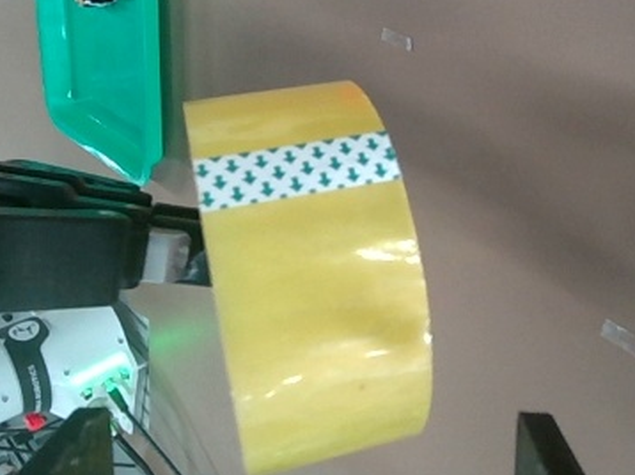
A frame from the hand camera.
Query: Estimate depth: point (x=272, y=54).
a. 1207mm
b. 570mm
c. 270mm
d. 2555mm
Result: b
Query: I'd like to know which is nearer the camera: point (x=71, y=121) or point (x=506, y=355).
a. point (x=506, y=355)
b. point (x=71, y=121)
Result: a
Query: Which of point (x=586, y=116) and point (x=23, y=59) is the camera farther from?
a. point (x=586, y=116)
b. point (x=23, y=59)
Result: b
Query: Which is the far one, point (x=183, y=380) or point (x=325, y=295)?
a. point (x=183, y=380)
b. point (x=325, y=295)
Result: a
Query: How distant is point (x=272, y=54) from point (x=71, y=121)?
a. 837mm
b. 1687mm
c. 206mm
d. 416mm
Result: d
